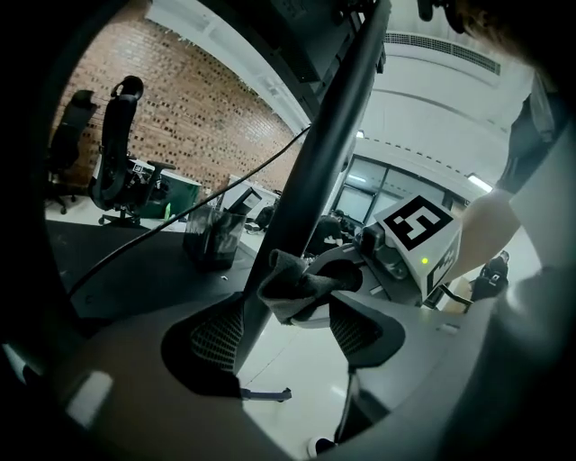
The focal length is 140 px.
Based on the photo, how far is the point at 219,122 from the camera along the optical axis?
1801 mm

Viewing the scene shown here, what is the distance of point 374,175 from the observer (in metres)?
3.05

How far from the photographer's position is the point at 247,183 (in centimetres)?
245.8

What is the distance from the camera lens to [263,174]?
299.9 centimetres

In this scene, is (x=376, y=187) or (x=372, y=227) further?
(x=376, y=187)

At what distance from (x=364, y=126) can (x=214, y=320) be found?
11.925ft

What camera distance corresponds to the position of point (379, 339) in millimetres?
40

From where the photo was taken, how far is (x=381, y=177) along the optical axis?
297.2cm

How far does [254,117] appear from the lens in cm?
219.4

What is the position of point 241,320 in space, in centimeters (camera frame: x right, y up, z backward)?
(-3.2, -6.5, -8.1)

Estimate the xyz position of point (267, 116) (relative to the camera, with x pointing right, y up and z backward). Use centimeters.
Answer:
(-41.1, 234.1, -238.3)

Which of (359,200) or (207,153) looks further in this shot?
(359,200)

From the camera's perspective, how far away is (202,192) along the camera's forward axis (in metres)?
2.16

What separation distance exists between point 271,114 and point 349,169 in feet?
7.82

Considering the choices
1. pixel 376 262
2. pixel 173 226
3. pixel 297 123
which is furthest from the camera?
pixel 297 123

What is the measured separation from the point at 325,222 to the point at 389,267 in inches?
74.93

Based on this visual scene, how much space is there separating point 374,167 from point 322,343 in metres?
3.88
